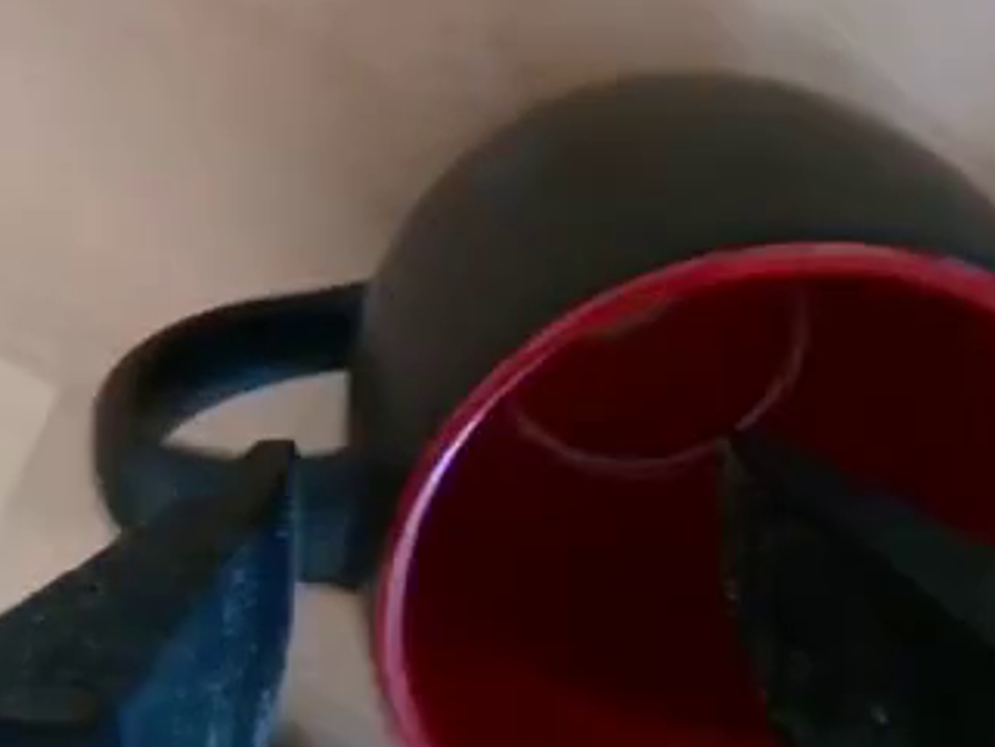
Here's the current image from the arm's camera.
Q1. Can you tell me the distance from the gripper's fingers to the red-lined mug seen at 590,574, in mm? Number only.
A1. 66

